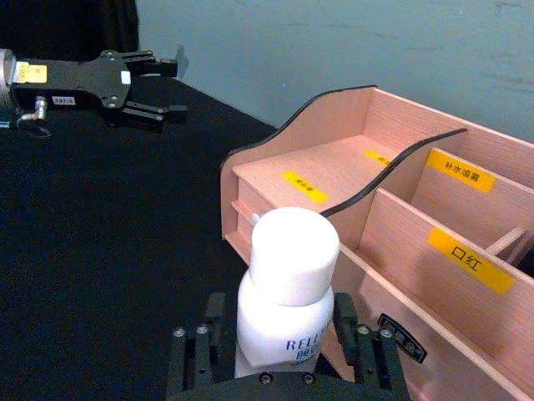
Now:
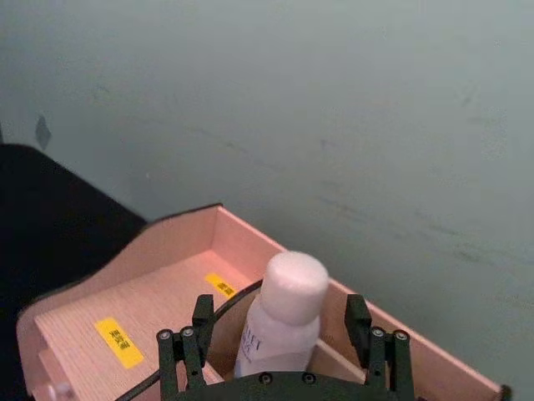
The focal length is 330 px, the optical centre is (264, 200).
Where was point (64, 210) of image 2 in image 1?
[210, 122]
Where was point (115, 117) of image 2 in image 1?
[252, 31]
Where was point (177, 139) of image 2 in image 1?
[317, 40]
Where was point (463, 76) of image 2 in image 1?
out of view
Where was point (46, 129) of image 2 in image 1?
[184, 58]
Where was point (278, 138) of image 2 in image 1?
[438, 13]
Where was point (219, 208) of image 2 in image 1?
[375, 89]
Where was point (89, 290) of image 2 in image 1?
[269, 152]
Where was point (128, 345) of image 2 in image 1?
[312, 189]
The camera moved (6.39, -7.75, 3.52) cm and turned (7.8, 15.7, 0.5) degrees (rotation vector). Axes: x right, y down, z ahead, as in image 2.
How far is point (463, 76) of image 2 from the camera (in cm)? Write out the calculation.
Match in image 1: out of view, so can't triangulate
Estimated depth ≈ 25.7 cm
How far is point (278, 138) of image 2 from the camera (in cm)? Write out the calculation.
Match in image 1: (438, 13)
Lens distortion: small
Corrected for the turn = (438, 13) rotated by (-7.8, -15.7, -0.5) degrees = (327, 81)
Shift in y = 81 - 138 = -57 px
Pixels from centre = 81 - 200 = -119 px
Depth = (focal length · move down - pixels from centre · move ahead) / shift = (330 · (-7.75) - (-119) · 3.52) / (-57) = (-2557.5 - (-418.88)) / (-57) = -2138.62 / (-57) = 37.5 cm
